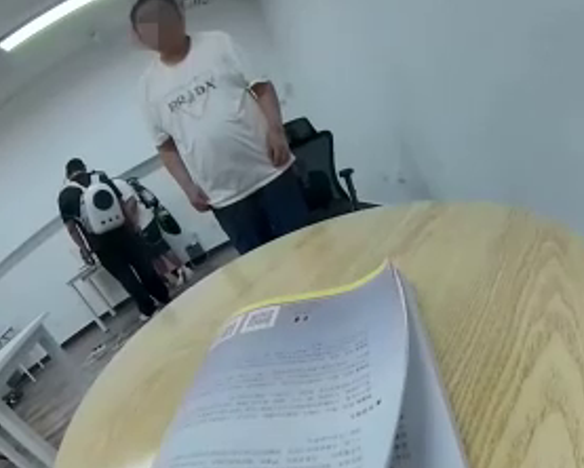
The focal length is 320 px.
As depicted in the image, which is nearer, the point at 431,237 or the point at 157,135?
the point at 431,237

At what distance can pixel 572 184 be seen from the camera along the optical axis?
3.813 feet

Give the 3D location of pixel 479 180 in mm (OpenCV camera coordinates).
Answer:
(1071, -384, 1765)

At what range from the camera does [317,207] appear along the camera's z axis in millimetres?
2201

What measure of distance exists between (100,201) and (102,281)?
1712 mm

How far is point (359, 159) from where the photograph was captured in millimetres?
3162

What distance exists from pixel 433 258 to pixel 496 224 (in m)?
0.099

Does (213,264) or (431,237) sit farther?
(213,264)

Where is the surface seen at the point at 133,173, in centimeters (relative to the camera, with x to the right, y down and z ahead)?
(-192.4, -80.4, 411.8)

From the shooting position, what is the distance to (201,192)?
5.238ft

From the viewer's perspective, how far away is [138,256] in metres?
3.230

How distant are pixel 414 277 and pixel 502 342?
12.4 cm

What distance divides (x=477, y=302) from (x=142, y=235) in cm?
359.0

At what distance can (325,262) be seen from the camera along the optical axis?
0.402 m

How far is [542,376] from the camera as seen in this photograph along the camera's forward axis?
12.1cm

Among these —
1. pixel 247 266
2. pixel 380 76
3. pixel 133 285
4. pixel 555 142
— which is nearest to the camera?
pixel 247 266

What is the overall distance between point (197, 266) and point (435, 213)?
411.2 centimetres

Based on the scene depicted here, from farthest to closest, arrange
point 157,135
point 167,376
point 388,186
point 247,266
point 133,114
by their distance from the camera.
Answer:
point 133,114 → point 388,186 → point 157,135 → point 247,266 → point 167,376

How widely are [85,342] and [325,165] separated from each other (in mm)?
3533

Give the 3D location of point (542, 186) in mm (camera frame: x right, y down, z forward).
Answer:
(1176, -326, 1329)

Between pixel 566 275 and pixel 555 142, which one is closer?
pixel 566 275

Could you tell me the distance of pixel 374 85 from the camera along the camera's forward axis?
8.085 ft

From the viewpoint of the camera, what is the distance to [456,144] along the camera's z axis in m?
1.859
